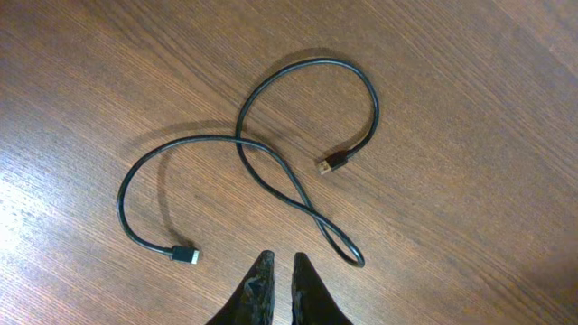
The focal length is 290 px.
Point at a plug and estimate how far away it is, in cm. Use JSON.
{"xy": [185, 254], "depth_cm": 28.6}
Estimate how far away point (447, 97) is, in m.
0.33
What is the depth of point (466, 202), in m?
0.34
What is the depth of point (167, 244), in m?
0.29
